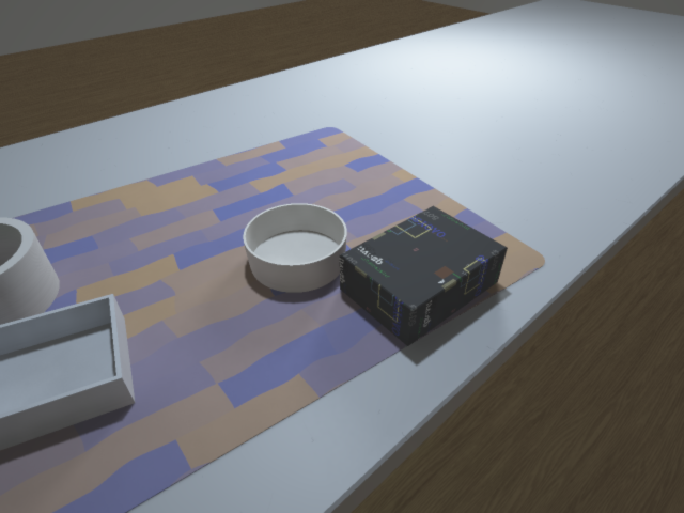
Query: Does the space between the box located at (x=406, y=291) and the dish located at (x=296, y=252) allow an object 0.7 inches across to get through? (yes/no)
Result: No.
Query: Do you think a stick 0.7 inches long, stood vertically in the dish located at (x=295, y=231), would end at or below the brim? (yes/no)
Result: Yes.
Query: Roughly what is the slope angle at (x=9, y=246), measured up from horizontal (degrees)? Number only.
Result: 90
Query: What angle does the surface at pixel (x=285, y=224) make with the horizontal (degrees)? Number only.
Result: 84
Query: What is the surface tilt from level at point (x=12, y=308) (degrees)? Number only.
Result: 90
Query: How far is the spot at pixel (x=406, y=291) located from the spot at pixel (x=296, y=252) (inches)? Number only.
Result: 4.8
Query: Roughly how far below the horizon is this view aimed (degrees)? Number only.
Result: 40
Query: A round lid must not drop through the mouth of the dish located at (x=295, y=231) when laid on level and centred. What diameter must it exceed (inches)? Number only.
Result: 3.2
